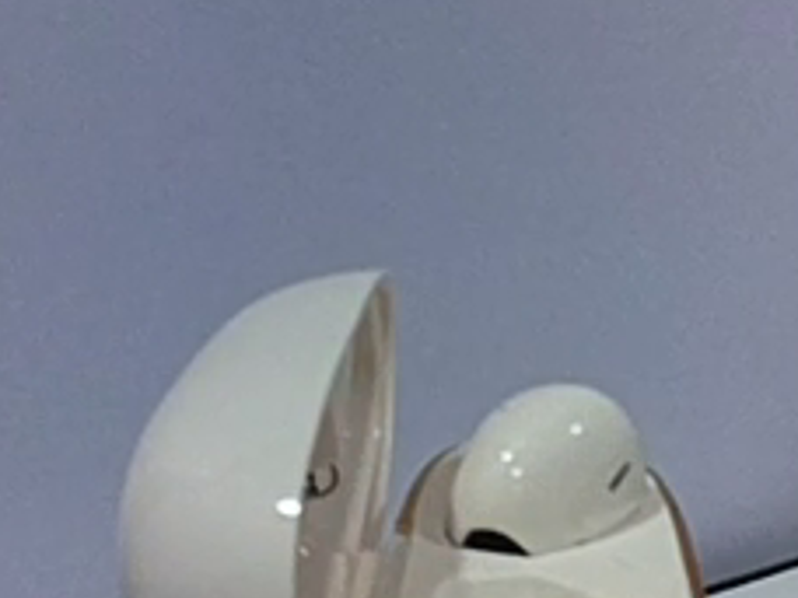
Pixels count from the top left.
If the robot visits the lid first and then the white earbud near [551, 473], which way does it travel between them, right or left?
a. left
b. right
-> b
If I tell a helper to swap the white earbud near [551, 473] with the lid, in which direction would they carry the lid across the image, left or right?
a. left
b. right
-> b
